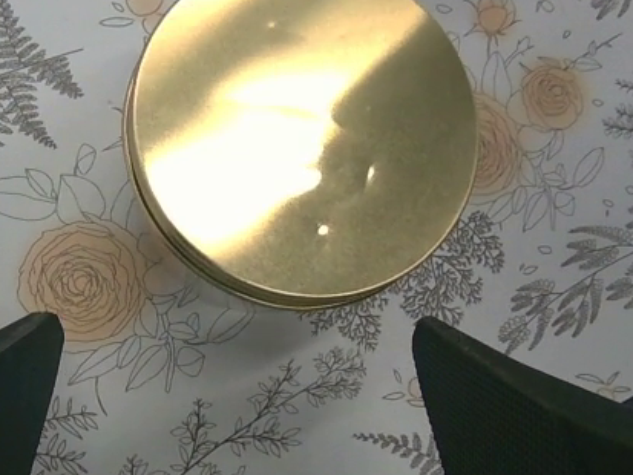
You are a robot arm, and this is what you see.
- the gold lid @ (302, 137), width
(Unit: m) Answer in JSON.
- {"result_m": 0.079}
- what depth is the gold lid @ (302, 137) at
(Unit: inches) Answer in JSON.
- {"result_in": 5.3}
